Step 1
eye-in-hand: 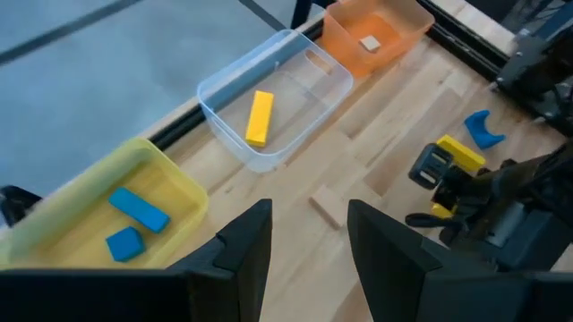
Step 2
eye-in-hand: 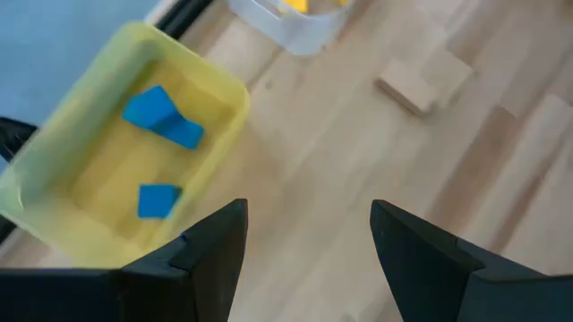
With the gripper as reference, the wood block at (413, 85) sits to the right.
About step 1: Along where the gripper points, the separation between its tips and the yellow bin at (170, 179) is 26.8 cm.
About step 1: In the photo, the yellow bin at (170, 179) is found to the left of the gripper.
